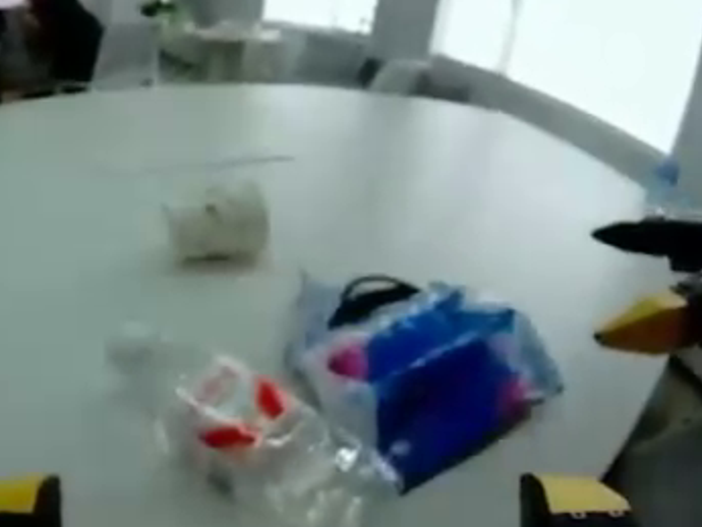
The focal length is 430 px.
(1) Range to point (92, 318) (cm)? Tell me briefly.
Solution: Measured from the camera, point (92, 318) is 27.6 centimeters away.
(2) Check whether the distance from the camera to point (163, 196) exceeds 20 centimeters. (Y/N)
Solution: Y
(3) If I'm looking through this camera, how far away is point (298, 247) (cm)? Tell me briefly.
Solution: The camera sees point (298, 247) at a depth of 42.7 centimeters.
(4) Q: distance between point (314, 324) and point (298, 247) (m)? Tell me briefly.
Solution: The Euclidean distance from point (314, 324) to point (298, 247) measures 0.141 meters.
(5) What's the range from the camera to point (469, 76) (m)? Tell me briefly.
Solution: In this image, the depth of point (469, 76) is roughly 2.634 meters.
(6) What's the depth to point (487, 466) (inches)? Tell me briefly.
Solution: The z-distance from the camera to point (487, 466) is 9.9 inches.
